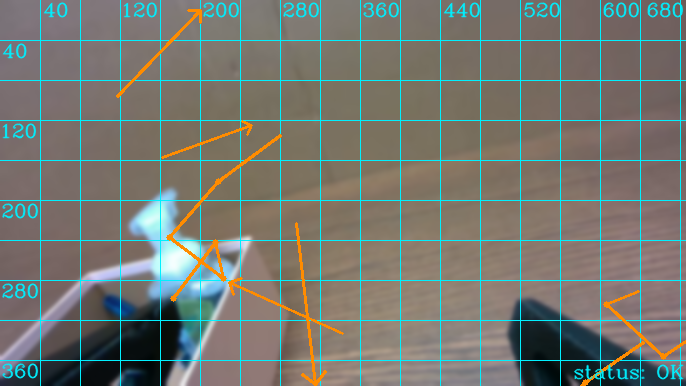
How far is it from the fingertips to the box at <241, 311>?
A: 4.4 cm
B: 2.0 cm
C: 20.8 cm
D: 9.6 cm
C
